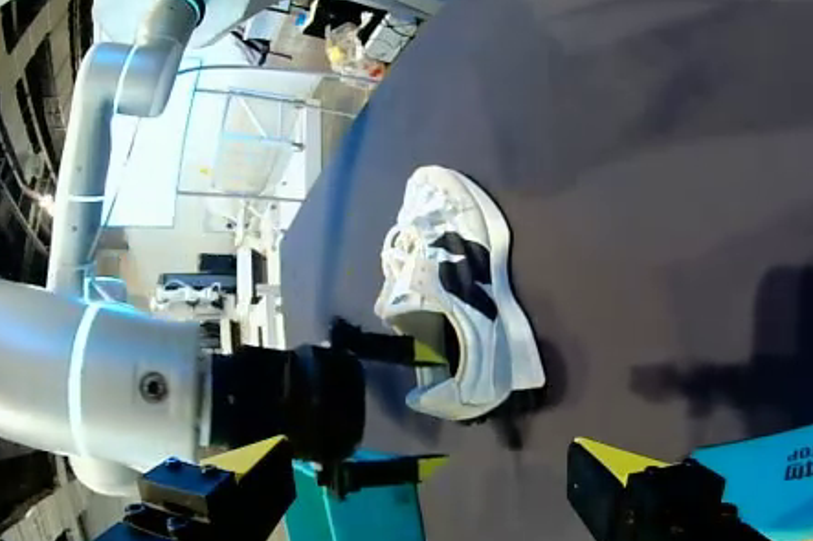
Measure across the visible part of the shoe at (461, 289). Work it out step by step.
Actual size ≈ 13.2 cm
Endpoints: (375, 310), (509, 278)
Size in the image = √((509 − 375)² + (310 − 278)²) = 138 px
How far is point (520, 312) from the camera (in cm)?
36.4
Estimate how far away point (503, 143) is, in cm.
39.6
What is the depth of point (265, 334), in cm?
158.3
